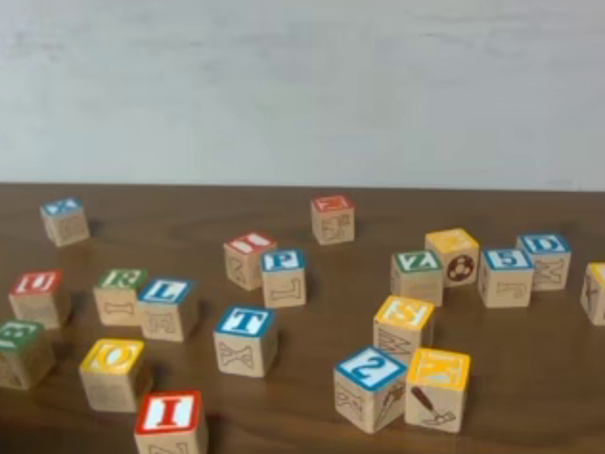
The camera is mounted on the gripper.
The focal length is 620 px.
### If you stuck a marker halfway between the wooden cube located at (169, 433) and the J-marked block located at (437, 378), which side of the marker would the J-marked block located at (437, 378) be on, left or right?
Right

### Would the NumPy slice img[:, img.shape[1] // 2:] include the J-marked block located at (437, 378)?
Yes

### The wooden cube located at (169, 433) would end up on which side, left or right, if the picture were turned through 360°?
Left

